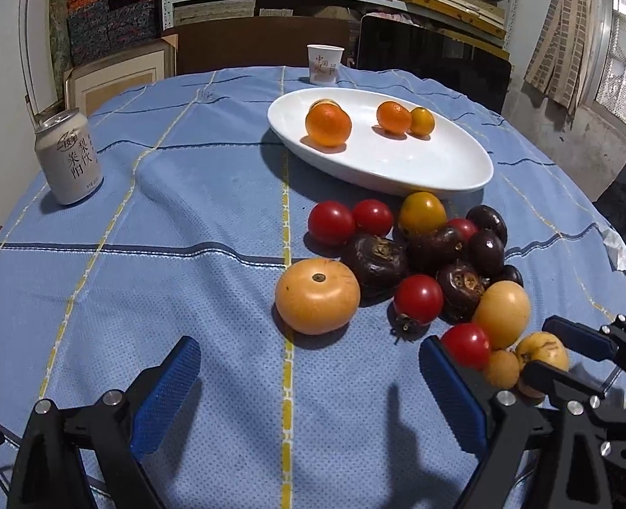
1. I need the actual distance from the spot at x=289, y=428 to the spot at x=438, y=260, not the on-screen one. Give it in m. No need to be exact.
approximately 0.13 m
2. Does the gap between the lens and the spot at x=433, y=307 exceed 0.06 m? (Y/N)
Y
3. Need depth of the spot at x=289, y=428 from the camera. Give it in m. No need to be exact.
approximately 0.11 m
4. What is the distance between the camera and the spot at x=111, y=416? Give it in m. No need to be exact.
approximately 0.05 m
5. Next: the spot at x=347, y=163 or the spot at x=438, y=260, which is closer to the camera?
the spot at x=438, y=260
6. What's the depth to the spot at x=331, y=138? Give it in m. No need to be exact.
approximately 0.26 m
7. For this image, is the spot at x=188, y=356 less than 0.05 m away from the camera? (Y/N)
N
